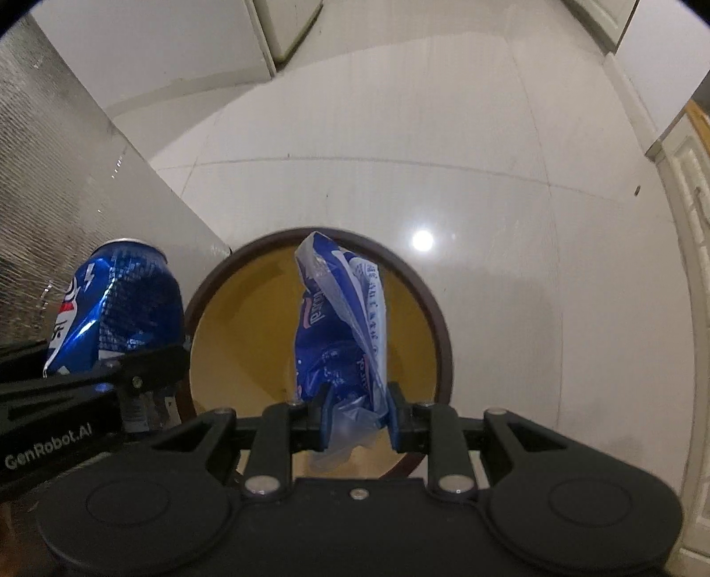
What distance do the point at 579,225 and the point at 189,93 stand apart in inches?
43.63

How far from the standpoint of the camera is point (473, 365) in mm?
514

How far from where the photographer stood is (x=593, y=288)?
526 mm

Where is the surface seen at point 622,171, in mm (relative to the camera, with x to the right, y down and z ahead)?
(654, -344, 587)

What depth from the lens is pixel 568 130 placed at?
24.62 inches

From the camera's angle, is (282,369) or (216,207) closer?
(282,369)

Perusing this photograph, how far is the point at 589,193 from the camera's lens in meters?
0.58

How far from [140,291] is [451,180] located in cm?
59.4

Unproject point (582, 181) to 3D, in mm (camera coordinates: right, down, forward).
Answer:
(496, -286, 585)

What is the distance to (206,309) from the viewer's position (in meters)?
0.29

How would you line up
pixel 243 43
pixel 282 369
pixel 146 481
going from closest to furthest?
pixel 146 481, pixel 282 369, pixel 243 43

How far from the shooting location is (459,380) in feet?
1.67

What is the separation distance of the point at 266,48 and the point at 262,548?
95.0cm

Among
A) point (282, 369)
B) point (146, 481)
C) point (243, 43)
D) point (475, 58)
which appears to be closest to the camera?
point (146, 481)

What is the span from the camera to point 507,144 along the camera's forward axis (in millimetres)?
618

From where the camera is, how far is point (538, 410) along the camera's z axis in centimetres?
48.5

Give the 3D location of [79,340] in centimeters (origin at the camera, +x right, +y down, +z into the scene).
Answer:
(-13.2, 1.5, 11.2)

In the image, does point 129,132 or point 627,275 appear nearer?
point 627,275

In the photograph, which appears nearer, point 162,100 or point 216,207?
point 216,207

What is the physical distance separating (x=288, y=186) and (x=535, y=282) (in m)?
0.51

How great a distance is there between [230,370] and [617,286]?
694mm

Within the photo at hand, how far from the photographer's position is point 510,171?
1.966ft

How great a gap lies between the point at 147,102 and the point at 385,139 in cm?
83.5
